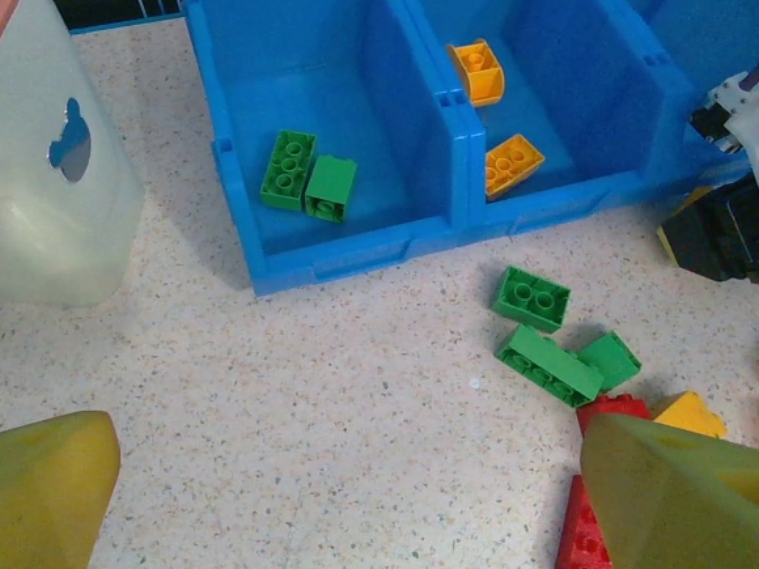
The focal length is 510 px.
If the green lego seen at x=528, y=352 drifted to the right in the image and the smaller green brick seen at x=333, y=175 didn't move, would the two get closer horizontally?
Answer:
no
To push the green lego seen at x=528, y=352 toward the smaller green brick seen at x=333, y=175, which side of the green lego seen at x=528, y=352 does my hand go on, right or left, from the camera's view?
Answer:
right
